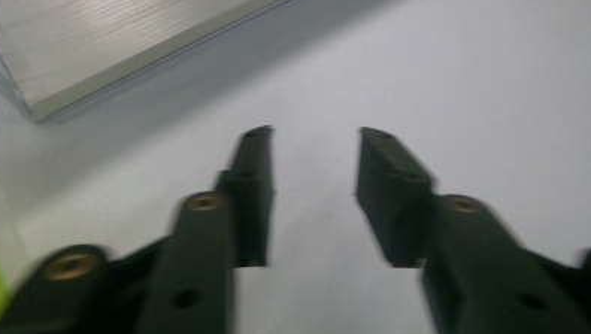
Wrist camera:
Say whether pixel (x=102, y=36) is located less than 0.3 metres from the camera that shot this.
Yes
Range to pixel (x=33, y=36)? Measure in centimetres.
The depth is 18 centimetres.
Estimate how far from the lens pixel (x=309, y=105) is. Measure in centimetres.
Pixel (x=309, y=105) sits about 18 centimetres away.
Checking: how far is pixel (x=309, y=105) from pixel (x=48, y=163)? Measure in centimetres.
The distance is about 13 centimetres.
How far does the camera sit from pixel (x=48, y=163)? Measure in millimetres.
I'd estimate 157 millimetres.
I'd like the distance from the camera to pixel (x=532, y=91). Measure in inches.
About 7 inches.
